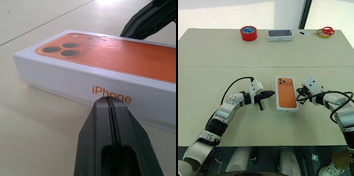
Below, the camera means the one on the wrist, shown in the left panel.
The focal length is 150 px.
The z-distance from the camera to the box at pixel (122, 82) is 9.2 centimetres.
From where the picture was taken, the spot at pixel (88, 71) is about 10.1 centimetres away.
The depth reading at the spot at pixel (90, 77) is 10.1 centimetres.
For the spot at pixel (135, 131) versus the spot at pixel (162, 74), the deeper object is the spot at pixel (162, 74).
